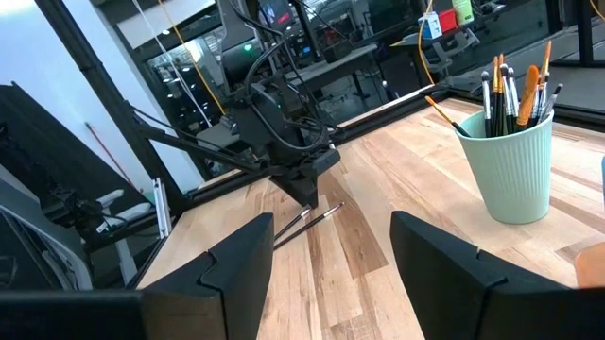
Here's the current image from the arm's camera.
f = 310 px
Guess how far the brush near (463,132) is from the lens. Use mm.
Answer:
322 millimetres
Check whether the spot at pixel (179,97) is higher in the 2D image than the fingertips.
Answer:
yes
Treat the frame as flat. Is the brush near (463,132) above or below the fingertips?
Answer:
above
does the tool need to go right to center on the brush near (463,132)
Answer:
yes
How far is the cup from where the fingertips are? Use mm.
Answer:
241 millimetres
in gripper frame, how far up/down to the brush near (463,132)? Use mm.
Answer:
down by 20 millimetres
